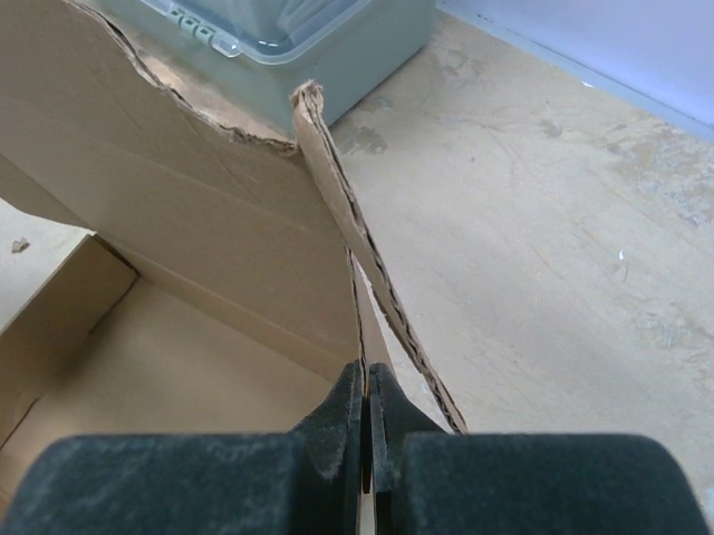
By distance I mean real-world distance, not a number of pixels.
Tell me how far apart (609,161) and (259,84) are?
0.994 feet

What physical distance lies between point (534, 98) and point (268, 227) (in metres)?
0.383

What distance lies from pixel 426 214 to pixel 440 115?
11.3 cm

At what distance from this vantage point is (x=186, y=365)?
0.369m

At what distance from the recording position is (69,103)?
0.514ft

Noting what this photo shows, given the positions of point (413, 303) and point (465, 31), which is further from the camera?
point (465, 31)

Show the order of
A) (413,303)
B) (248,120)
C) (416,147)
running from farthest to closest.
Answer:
1. (248,120)
2. (416,147)
3. (413,303)

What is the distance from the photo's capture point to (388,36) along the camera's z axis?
0.433 metres

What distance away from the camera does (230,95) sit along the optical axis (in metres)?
0.490

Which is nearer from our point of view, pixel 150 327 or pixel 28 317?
pixel 28 317

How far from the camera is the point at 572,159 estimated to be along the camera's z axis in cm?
41.3

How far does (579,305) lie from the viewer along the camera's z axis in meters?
0.351

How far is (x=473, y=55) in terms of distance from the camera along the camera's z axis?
48.8cm

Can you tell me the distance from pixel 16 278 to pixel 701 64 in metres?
0.625

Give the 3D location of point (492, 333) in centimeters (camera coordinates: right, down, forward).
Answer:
(9.9, 4.9, 35.0)

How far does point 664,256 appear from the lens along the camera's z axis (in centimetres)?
36.0

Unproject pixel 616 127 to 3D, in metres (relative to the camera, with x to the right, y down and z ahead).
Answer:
(0.232, -0.125, 0.423)

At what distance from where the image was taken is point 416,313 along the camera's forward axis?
365 mm

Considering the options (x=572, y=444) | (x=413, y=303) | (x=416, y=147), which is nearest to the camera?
(x=572, y=444)

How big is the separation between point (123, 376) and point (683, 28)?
53.6 cm

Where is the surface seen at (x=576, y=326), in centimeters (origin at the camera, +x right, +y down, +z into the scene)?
(15.9, 4.3, 34.5)

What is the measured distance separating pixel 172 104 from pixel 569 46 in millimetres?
481

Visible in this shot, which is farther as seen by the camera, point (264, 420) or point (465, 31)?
point (465, 31)
